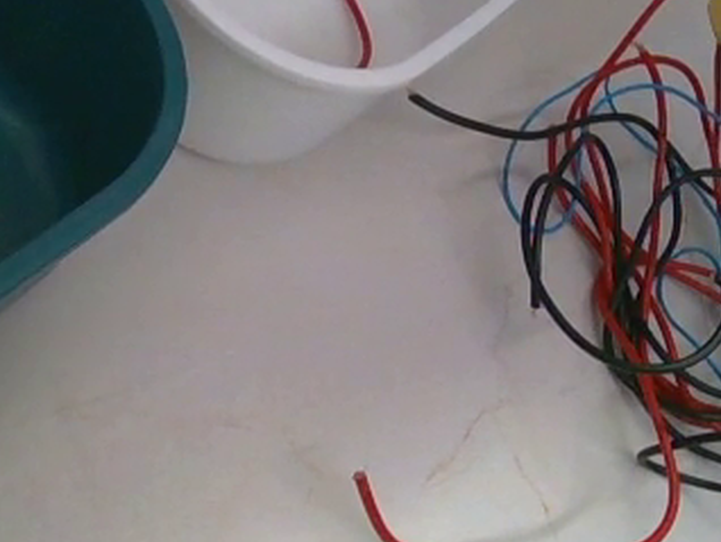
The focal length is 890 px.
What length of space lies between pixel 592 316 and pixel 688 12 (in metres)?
0.233

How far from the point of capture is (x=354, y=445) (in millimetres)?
258

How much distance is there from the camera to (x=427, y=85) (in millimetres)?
344

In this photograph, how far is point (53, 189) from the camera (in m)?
0.238

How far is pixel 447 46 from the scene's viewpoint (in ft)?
0.835

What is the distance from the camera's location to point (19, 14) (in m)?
0.229

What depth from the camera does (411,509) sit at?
25.8cm

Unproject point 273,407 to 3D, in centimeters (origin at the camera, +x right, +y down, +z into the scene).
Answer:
(-2.4, 3.8, 25.0)

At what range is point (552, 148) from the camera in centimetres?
35.2

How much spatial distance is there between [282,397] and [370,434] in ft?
0.097

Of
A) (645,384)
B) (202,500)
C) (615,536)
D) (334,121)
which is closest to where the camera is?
(202,500)

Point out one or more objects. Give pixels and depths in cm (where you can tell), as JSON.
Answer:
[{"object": "cables", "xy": [683, 271]}, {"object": "table", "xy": [257, 420], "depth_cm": 24.6}]

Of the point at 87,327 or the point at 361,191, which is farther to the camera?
the point at 361,191

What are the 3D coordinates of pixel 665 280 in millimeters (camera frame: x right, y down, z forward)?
(124, 4, 366)

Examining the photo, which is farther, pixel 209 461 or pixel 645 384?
pixel 645 384

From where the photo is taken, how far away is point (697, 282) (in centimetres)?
36.8

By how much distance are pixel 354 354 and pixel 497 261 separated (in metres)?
0.076

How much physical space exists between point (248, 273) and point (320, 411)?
4.6 cm
